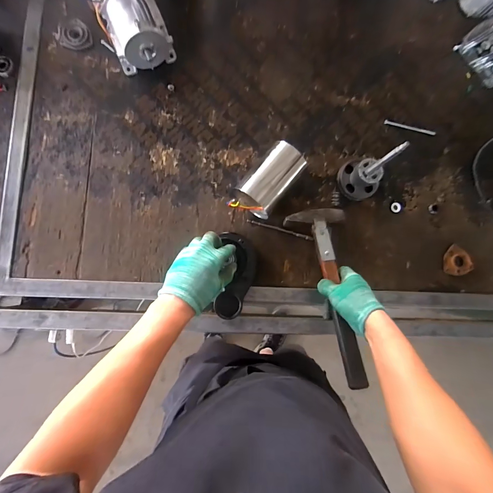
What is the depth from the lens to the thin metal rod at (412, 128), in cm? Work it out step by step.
Edges: (383, 121), (436, 134)
Actual span across the line of sight ~ 12.5 cm
Span in pixels = sqrt((436 - 383)**2 + (134 - 121)**2) = 55 px
Focal length ~ 280 px
Distance = focal length * actual span / span in pixels = 280 * 12.5 / 55 = 63.6 cm
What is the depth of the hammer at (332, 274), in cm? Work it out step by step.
Edges: (325, 208), (351, 389)
Actual span across the line of sight ~ 34.6 cm
Span in pixels = sqrt((351 - 325)**2 + (389 - 208)**2) = 183 px
Distance = focal length * actual span / span in pixels = 280 * 34.6 / 183 = 52.9 cm
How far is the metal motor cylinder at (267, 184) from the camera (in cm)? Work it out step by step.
Edges: (293, 145), (245, 209)
Actual span across the line of sight ~ 16.6 cm
Span in pixels = sqrt((293 - 245)**2 + (209 - 145)**2) = 80 px
Distance = focal length * actual span / span in pixels = 280 * 16.6 / 80 = 58.1 cm
